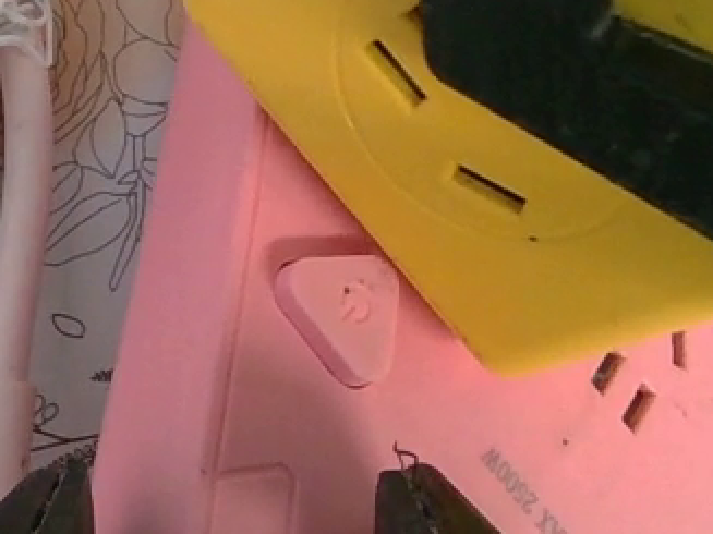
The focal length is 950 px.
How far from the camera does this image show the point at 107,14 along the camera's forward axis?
0.481ft

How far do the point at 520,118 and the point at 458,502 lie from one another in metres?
0.033

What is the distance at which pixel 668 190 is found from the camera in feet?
0.226

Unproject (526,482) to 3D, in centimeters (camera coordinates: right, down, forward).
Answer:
(1.8, 2.4, 11.2)

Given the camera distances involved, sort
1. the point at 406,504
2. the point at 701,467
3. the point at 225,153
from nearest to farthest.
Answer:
1. the point at 406,504
2. the point at 225,153
3. the point at 701,467

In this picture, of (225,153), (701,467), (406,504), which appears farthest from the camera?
(701,467)

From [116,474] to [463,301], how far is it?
0.042m

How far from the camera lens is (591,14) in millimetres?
68

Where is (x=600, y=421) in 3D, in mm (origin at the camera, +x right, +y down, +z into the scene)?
(29, 18, 121)

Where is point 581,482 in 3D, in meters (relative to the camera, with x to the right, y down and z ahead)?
(0.025, 0.025, 0.117)

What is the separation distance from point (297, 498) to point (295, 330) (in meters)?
0.017

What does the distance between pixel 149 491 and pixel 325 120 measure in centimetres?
4.2

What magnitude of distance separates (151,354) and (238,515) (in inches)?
0.92

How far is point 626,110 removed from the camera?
68mm

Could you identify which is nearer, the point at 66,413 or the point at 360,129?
the point at 360,129

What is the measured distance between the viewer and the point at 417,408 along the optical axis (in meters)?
0.105

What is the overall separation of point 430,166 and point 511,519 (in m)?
0.042

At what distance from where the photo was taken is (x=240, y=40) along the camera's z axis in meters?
0.093

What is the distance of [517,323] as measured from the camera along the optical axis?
102 mm

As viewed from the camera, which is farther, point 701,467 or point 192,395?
point 701,467

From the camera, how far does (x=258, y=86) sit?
0.097m

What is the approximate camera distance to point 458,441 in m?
0.108
